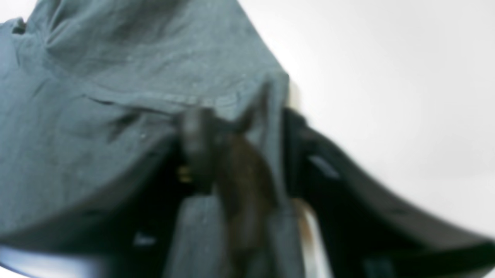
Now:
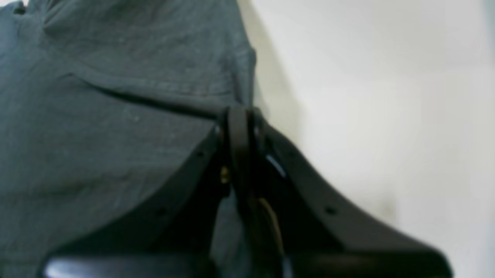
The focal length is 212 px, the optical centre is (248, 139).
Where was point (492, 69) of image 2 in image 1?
out of view
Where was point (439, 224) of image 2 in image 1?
out of view
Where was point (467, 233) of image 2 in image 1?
out of view
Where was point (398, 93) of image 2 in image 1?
out of view
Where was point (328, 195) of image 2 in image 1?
on the gripper
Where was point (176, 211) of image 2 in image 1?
on the gripper
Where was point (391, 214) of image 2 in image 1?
out of view
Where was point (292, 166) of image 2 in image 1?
on the gripper
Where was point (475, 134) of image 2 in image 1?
out of view
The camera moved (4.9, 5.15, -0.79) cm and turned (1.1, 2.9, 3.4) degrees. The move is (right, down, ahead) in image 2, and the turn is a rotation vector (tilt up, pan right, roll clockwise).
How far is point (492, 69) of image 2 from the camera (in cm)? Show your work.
Match in image 1: out of view, so can't triangulate
Depth by eye ≈ 9.6 cm
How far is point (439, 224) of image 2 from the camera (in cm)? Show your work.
Match in image 1: out of view, so can't triangulate
Depth by eye ≈ 8.9 cm
